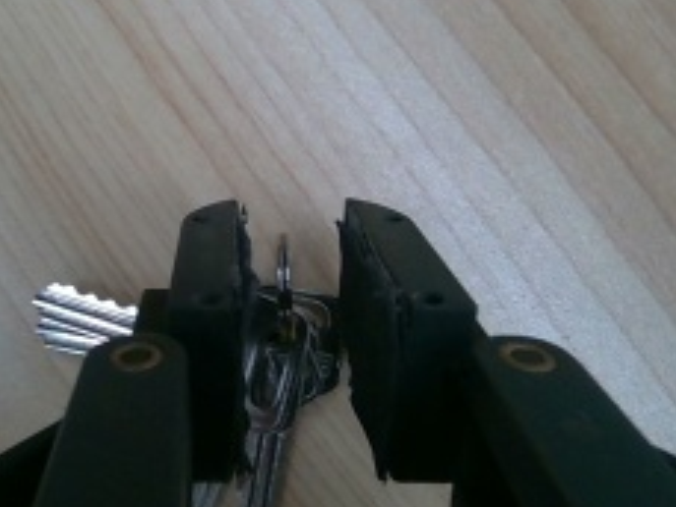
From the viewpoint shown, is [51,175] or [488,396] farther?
[51,175]

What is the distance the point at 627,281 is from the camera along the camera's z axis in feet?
0.429

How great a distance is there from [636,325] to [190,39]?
10.2cm

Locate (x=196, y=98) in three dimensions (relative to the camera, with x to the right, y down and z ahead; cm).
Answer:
(-2.8, -3.1, 12.4)

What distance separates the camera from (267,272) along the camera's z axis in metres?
0.125

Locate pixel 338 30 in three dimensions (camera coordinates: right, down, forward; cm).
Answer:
(0.0, -4.5, 12.7)

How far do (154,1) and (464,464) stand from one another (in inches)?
4.04

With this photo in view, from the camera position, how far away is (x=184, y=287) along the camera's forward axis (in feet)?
0.247

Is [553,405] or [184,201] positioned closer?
[553,405]

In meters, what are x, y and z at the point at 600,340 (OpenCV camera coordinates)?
(0.048, 0.016, 0.130)

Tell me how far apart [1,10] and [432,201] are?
96 millimetres

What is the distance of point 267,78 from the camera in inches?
4.96

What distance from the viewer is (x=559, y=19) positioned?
0.131m

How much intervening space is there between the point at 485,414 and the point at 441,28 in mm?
86

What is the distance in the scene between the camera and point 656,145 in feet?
0.434

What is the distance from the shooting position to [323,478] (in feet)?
0.410

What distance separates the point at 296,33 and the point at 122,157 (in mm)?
43

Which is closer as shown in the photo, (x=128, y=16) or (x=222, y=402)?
(x=222, y=402)

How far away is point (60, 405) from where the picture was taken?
4.75 inches

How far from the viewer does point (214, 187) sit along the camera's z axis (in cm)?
12.4
